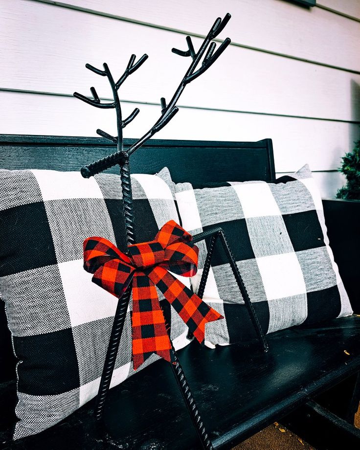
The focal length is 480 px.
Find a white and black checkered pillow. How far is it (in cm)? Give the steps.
Position in the image: (265, 254)
Endpoints: (224, 184), (305, 323)
Size in the image = sqrt((305 - 224)^2 + (323 - 184)^2) = 161 px
Actual size ≈ 47.5 cm
Depth = focal length * actual size / size in the image = 480 * 47.5 / 161 = 141.6 cm
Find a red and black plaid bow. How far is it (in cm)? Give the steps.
Position in the image: (145, 283)
Endpoints: (102, 237), (199, 342)
Size in the image = sqrt((199 - 102)^2 + (342 - 237)^2) = 143 px
Actual size ≈ 26.7 cm
Depth = focal length * actual size / size in the image = 480 * 26.7 / 143 = 89.6 cm
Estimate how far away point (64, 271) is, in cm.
105.8
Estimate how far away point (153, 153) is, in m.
1.702
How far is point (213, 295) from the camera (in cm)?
136.8
